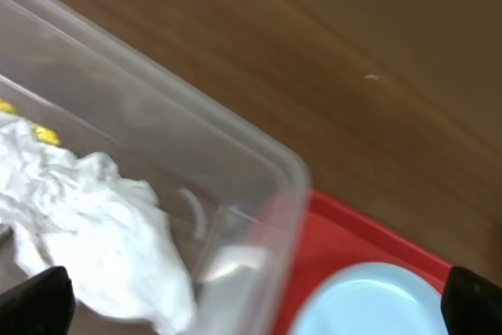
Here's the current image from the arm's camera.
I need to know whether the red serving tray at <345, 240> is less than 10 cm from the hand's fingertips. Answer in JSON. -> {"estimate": false}
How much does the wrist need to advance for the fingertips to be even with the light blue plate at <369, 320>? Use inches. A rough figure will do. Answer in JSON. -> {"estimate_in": 6}
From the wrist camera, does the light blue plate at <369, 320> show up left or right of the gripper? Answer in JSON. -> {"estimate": "right"}
